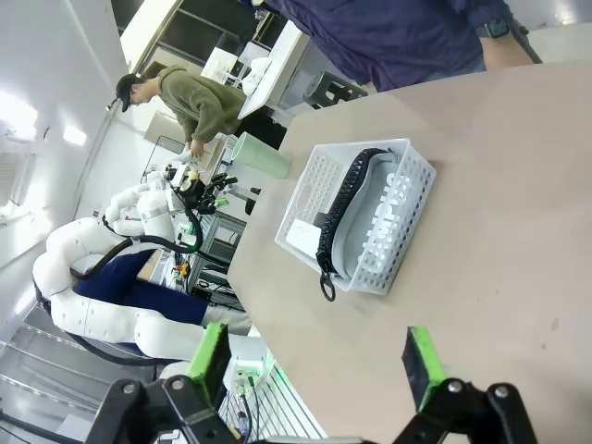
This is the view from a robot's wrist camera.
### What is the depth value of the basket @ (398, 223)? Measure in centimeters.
43.7 centimeters

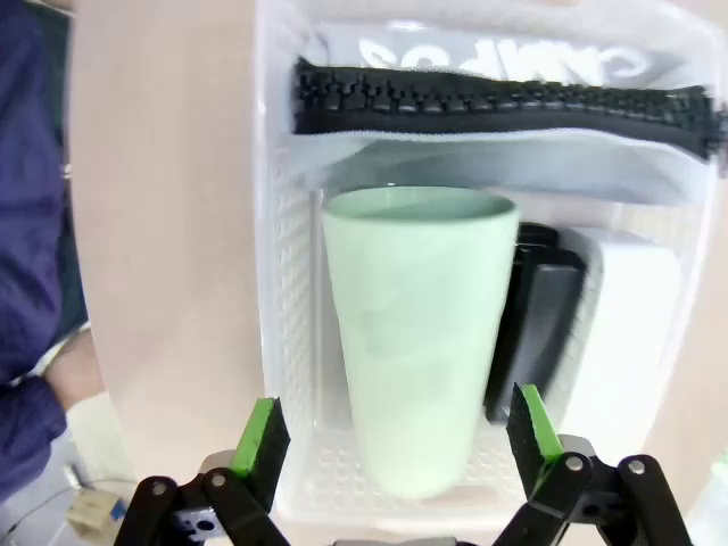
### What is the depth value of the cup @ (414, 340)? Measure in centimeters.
16.3 centimeters

